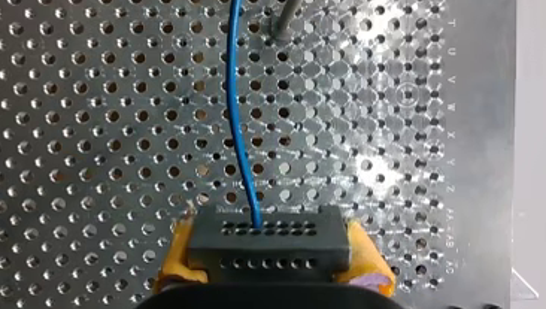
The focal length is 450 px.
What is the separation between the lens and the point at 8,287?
0.313 metres

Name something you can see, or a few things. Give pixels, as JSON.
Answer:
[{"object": "connector", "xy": [269, 241]}]

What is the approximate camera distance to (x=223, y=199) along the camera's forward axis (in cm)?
32.1

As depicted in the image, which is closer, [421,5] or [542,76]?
[421,5]

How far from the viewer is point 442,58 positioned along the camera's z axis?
0.333 meters

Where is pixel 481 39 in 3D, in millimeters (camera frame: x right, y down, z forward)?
(151, -83, 335)

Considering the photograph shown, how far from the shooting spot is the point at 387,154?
33.2cm

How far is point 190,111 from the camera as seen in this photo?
1.039 ft

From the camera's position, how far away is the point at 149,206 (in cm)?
31.6

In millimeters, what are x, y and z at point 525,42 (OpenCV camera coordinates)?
(196, -86, 359)

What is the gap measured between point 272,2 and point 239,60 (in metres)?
0.046

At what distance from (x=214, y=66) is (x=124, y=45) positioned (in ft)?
0.210

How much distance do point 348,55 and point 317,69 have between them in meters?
0.024

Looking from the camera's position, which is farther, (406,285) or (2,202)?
(406,285)

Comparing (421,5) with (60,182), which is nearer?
(60,182)

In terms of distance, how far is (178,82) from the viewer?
1.034 ft

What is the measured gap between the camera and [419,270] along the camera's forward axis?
1.111ft

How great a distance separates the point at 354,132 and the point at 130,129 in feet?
0.525
